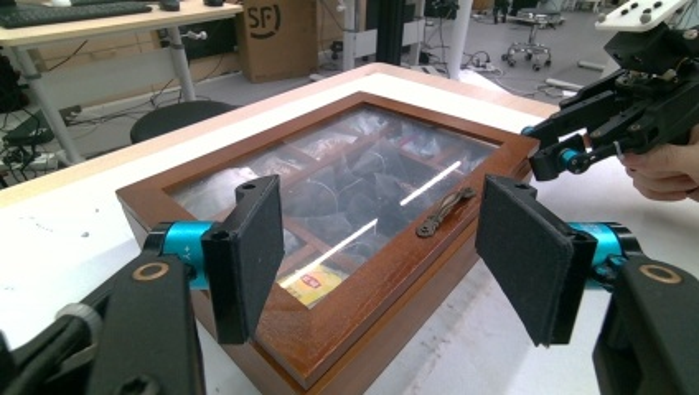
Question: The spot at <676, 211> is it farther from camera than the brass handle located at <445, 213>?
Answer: yes

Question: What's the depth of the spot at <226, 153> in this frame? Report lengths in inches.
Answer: 11.5 in

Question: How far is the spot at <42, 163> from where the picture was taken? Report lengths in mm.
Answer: 1586 mm

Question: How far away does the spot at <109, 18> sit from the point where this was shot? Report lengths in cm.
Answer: 115.9 cm

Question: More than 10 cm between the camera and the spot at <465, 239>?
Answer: yes

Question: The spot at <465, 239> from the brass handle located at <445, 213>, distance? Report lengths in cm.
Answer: 2.0 cm

